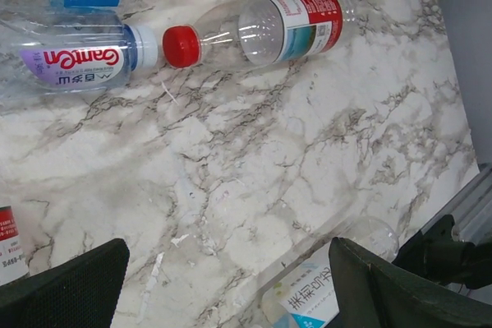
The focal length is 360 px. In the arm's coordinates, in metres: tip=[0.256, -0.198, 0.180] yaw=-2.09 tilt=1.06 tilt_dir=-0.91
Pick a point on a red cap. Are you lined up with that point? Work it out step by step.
Red cap: pixel (179, 43)
Spot straight below the gripper: (115, 235)
Gap right in the picture ≈ 0.035 m
Gap up in the picture ≈ 0.155 m
Picture right, in the arm's axes = (cos(yaw), sin(yaw)) = (cos(-2.09), sin(-2.09)) = (-0.496, -0.868)
Picture up, in the arm's axes = (-sin(yaw), cos(yaw)) = (0.868, -0.496)
Move = gap right * picture right + gap up * picture up = 0.035 * (-0.496, -0.868) + 0.155 * (0.868, -0.496) = (0.117, -0.107) m
Goal = tip + move = (0.256, -0.198) + (0.117, -0.107) = (0.373, -0.305) m
Distance to move = sqrt(0.117^2 + (-0.107)^2) = 0.159 m
Lined up (within 0.02 m)? 0.159 >= 0.02, so no
